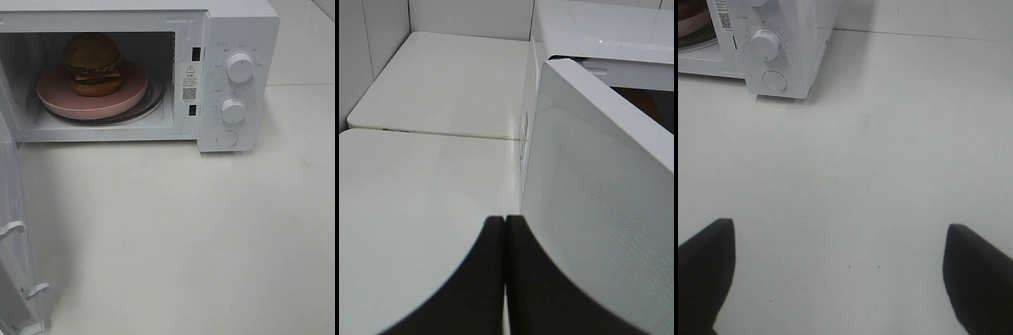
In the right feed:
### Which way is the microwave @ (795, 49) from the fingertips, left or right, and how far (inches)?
2.2 inches left

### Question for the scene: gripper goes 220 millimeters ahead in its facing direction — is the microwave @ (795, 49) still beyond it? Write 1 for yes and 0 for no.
1

